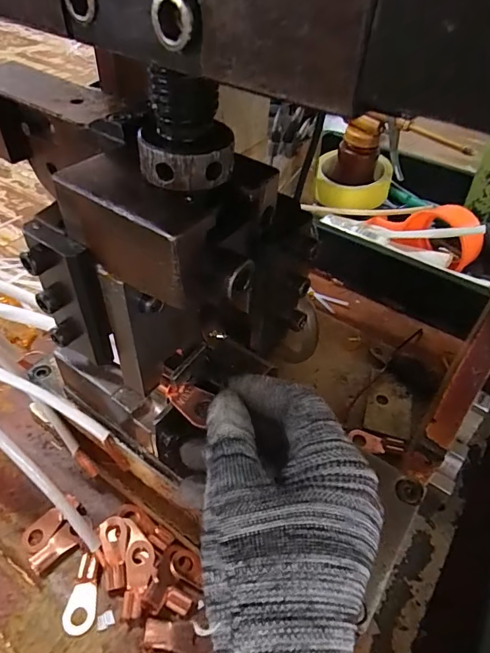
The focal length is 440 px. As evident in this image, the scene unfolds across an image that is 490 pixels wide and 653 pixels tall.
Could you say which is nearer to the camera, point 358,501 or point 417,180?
point 358,501

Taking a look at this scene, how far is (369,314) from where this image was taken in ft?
1.54

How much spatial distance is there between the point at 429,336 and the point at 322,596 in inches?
13.97

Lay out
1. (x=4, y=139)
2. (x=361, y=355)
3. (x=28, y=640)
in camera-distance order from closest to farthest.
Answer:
(x=4, y=139)
(x=28, y=640)
(x=361, y=355)

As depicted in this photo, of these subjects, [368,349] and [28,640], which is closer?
[28,640]

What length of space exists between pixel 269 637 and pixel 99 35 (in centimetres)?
17.7

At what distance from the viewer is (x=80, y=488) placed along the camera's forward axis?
0.33 metres

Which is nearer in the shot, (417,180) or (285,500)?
(285,500)

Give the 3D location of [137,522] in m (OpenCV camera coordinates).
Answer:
(-0.075, 0.136, 0.307)

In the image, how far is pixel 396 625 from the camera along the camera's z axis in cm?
26.1

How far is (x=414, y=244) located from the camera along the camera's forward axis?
467mm

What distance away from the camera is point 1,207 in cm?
56.9

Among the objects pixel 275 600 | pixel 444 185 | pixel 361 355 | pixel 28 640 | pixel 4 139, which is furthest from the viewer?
pixel 444 185

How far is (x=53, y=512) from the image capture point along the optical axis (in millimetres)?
304

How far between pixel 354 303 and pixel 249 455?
32.7 centimetres

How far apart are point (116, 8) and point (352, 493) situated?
0.535 ft

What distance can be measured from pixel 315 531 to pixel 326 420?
0.05 metres

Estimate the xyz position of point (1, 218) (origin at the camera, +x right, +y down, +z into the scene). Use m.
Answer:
(-0.305, -0.135, 0.552)

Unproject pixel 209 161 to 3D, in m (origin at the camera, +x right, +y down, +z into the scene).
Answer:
(-0.011, -0.048, 0.129)

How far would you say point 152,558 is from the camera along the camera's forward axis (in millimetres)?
285

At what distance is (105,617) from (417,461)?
0.694 feet

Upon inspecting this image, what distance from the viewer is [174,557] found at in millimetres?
291

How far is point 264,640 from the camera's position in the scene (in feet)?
0.45
